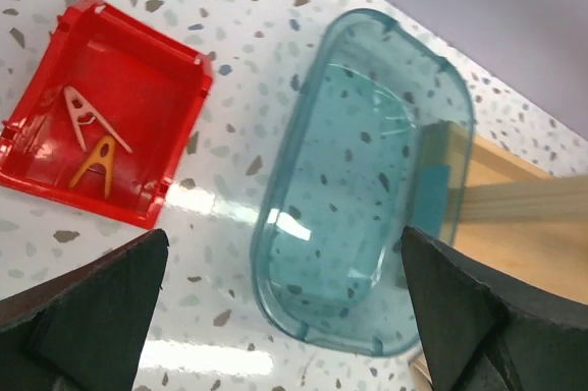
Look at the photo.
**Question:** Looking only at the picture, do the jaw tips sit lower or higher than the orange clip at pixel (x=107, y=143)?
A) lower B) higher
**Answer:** A

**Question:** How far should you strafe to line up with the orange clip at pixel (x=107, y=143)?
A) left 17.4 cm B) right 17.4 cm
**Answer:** A

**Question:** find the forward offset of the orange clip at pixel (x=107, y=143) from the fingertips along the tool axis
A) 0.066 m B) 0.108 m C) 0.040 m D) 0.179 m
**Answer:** D

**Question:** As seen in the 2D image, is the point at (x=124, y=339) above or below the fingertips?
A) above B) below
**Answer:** B

